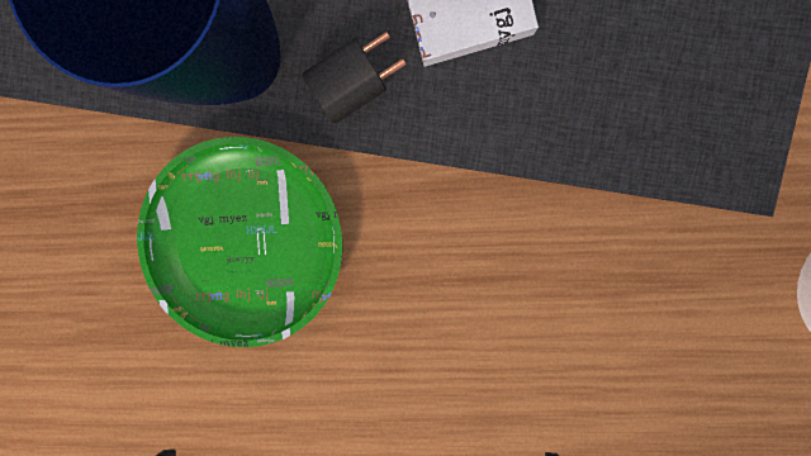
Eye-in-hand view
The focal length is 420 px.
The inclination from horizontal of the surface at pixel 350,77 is 0°.
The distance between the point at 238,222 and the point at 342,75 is 12.0cm.
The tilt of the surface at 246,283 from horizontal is 0°.
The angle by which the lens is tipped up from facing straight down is 6°.
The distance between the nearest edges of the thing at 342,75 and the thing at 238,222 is 3.1cm.
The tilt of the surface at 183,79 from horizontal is 88°.
